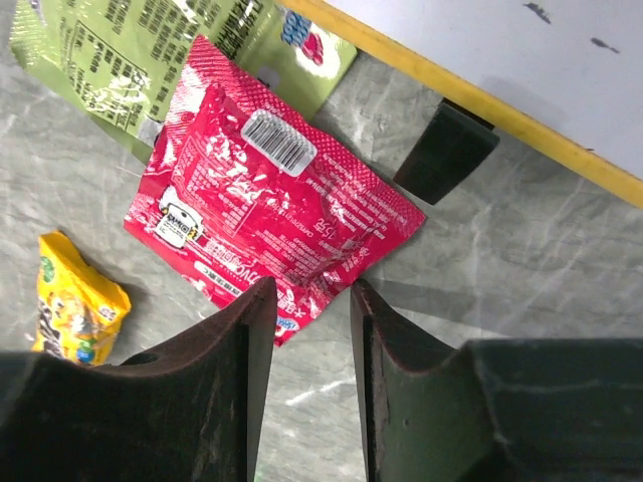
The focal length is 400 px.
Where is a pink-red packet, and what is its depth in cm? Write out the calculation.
Pixel: (251, 195)
Opposite edges: (164, 129), (349, 283)
Size in the image = √((349 - 164)² + (283 - 129)²) = 241 px
Actual size ≈ 8.2 cm
Depth = focal length × actual size / size in the image = 400 × 8.2 / 241 = 13.6 cm
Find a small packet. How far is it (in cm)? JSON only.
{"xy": [83, 306], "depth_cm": 20.9}
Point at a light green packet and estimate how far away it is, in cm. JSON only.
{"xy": [113, 55], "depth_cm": 12.2}
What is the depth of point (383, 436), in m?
0.078
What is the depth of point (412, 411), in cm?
5.5
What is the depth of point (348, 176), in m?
0.118
